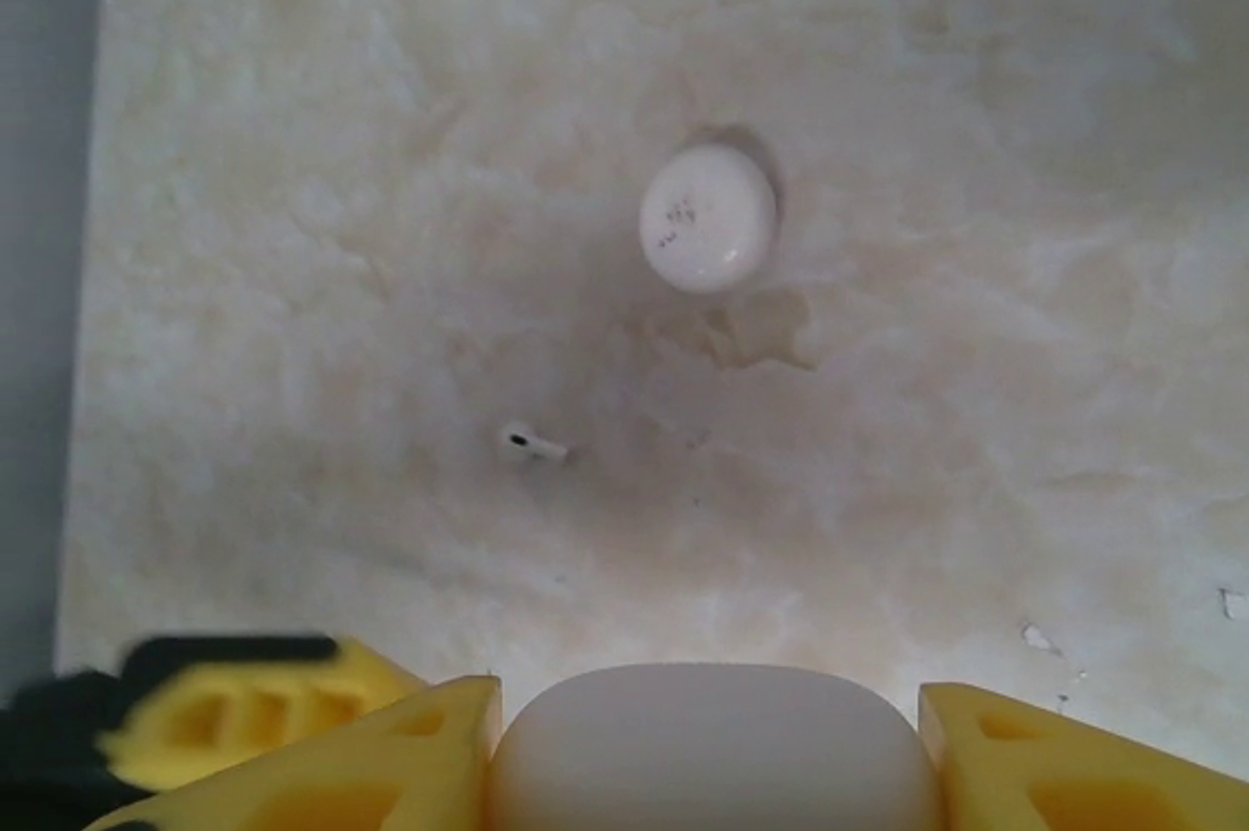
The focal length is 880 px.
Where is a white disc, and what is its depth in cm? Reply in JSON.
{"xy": [707, 218], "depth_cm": 28.3}
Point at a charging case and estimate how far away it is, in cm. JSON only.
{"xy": [712, 814], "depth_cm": 7.5}
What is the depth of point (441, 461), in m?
0.380
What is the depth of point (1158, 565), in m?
0.230
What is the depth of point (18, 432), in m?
0.608
